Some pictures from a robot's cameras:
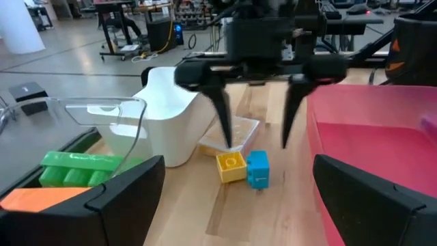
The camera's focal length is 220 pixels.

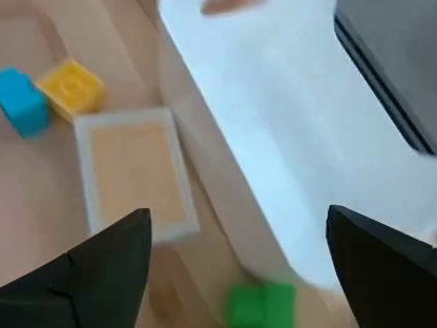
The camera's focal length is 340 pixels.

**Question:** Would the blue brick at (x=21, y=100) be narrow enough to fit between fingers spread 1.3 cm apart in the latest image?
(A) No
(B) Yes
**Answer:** (A)

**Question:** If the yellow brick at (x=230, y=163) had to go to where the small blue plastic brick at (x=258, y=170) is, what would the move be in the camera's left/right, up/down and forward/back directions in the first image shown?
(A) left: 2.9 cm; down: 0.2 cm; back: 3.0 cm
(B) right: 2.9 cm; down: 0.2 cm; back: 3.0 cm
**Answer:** (B)

